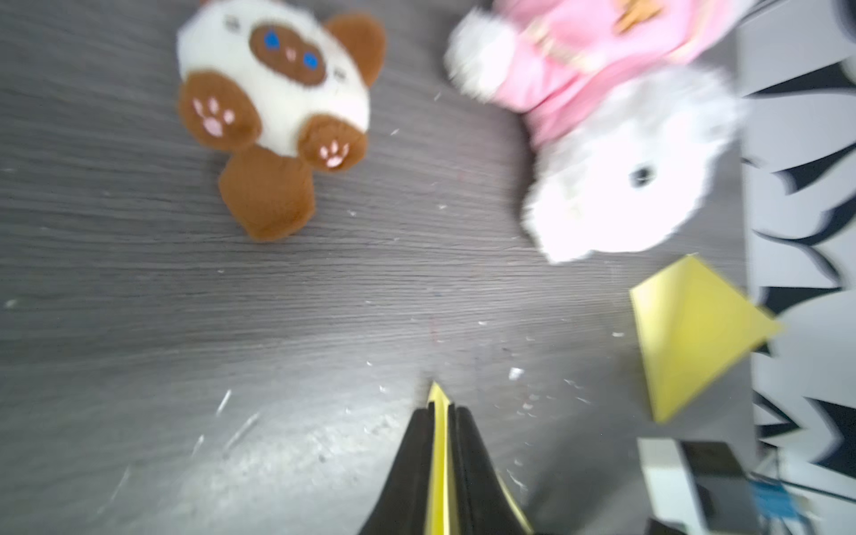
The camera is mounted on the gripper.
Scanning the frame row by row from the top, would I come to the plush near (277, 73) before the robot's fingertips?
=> yes
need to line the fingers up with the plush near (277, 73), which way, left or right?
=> left
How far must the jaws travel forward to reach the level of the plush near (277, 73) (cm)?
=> 7.8
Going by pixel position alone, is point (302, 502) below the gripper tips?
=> yes
